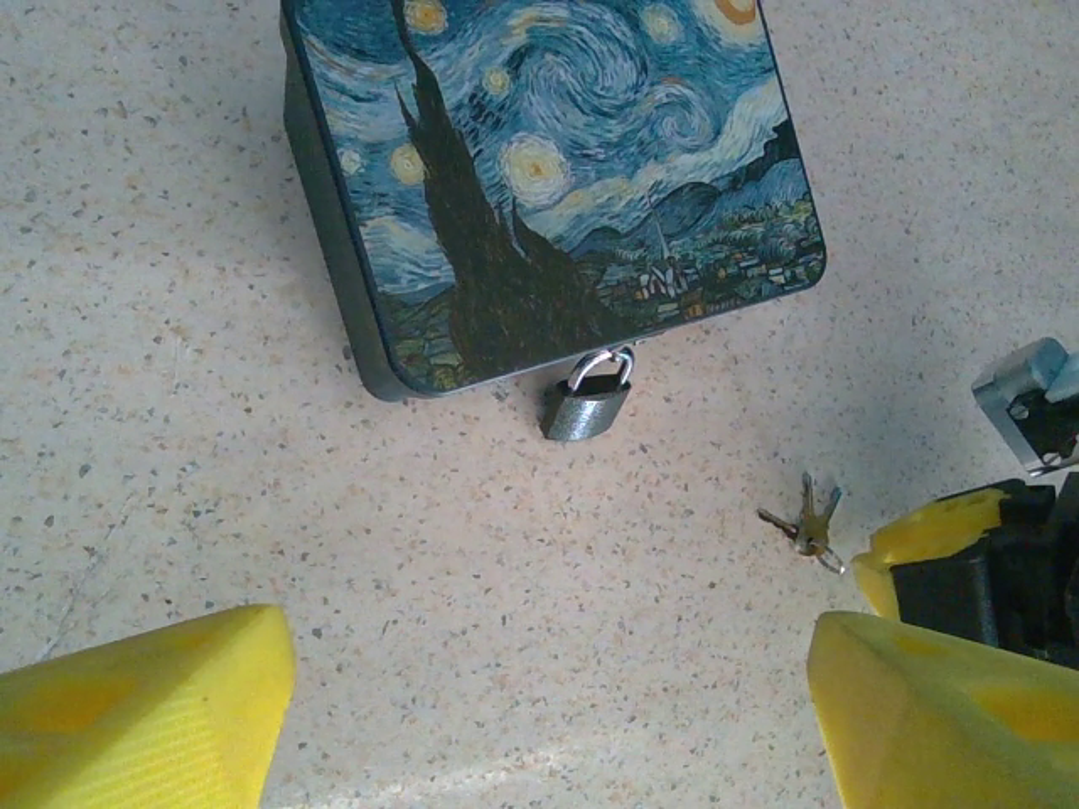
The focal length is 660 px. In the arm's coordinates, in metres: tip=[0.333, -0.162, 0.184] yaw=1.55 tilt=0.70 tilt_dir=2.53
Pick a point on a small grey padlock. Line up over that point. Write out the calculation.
Small grey padlock: pixel (585, 403)
Where the gripper would land: (360, 532)
Offset right in the picture ≈ 0.080 m
Offset up in the picture ≈ 0.050 m
Picture right, in the arm's axes = (cos(yaw), sin(yaw)) = (cos(1.55), sin(1.55)) = (0.021, 1.000)
Picture up, in the arm's axes = (-sin(yaw), cos(yaw)) = (-1.000, 0.021)
Move = offset right × picture right + offset up × picture up = 0.080 × (0.021, 1.000) + 0.050 × (-1.000, 0.021) = (-0.048, 0.081) m
Target = tip + move = (0.333, -0.162) + (-0.048, 0.081) = (0.285, -0.081) m
Distance to move = √((-0.048)² + 0.081²) = 0.094 m
Already lined up (within 0.02 m)? 0.094 ≥ 0.02, so no
